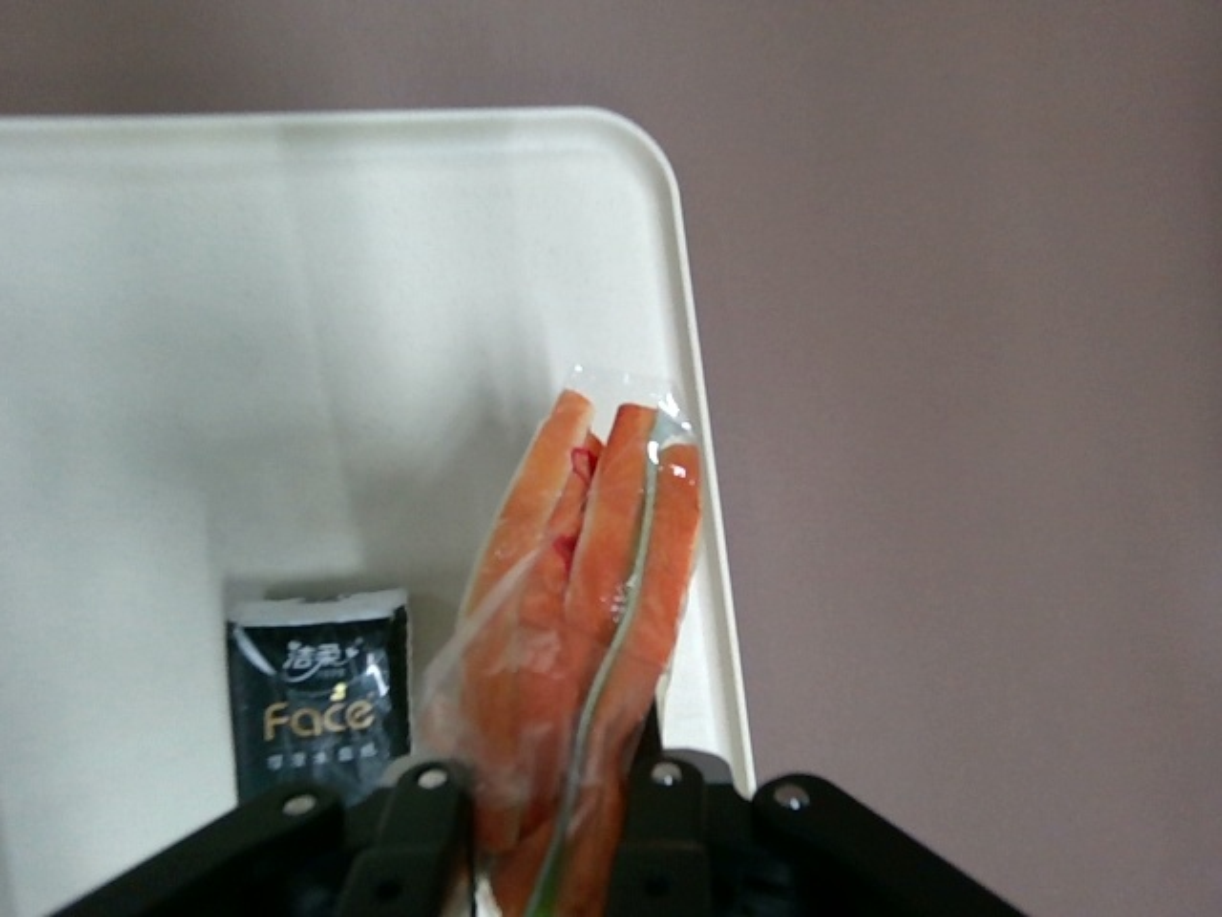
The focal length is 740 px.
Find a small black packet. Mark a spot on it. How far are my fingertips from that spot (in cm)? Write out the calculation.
Where the fingertips would meet: pixel (573, 712), depth: about 15.5 cm
Small black packet: pixel (317, 694), depth: about 22.7 cm
Forward = object depth - fingertip depth = 22.7 - 15.5 = 7.2 cm
Right of the fingertips: about -8.4 cm
Down from the fingertips: about 1.9 cm
Total distance = sqrt(forward^2 + right^2 + down^2) = sqrt(7.2^2 + (-8.4)^2 + 1.9^2) = 11.2 cm
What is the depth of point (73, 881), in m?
0.234
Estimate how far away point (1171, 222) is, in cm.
35.8
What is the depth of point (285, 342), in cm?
25.0
